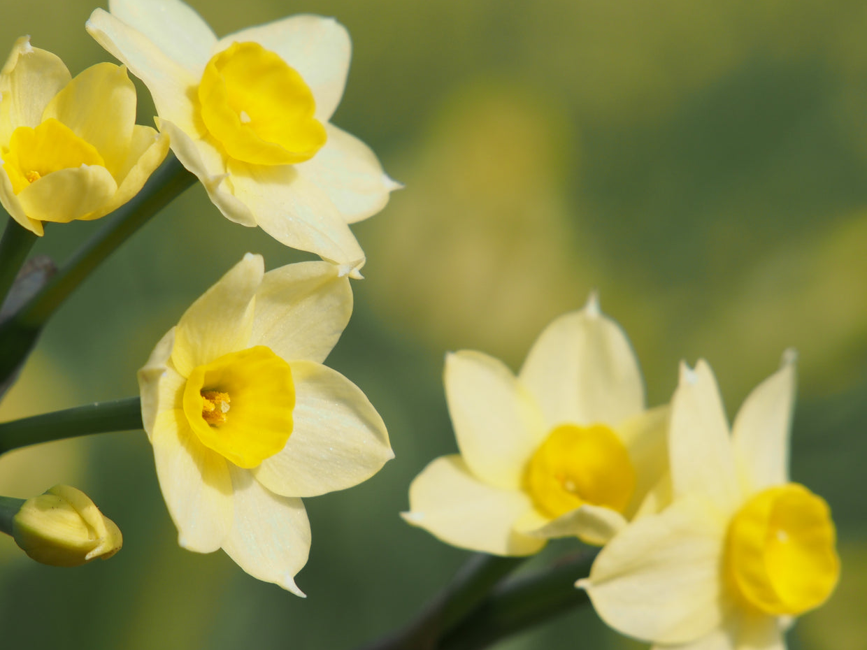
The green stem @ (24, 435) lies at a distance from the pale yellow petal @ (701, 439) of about 3.1 in.
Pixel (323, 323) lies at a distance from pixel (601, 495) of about 1.8 in.
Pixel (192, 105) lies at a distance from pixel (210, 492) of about 1.8 in.
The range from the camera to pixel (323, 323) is 5.7 in.
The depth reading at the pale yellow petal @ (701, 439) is 6.2 in.
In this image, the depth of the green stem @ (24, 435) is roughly 5.5 in.
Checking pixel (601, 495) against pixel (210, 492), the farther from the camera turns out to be pixel (601, 495).
